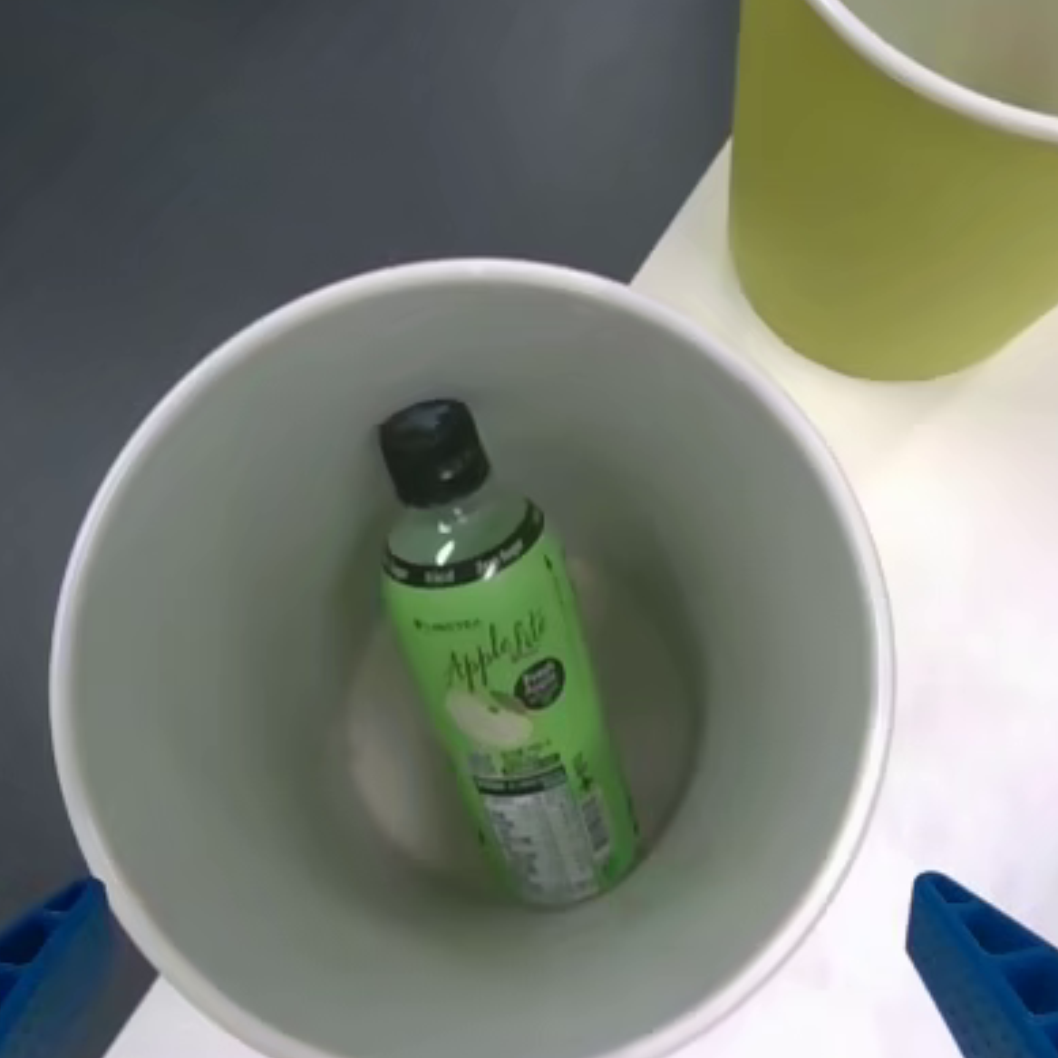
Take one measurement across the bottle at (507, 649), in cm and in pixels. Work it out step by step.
True size ≈ 5.9 cm
Edge pixels: (416, 680), (581, 625)
Size in the image = √((581 − 416)² + (680 − 625)²) = 174 px
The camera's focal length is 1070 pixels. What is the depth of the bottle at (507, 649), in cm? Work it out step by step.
Depth = focal length × true size ÷ size in the image = 1070 × 5.9 ÷ 174 = 36.3 cm
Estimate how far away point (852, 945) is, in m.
0.46
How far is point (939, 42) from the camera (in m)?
0.49
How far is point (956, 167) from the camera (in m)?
0.31
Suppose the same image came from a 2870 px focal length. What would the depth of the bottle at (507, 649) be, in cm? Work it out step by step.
Depth = focal length × true size ÷ size in the image = 2870 × 5.9 ÷ 174 = 97.3 cm
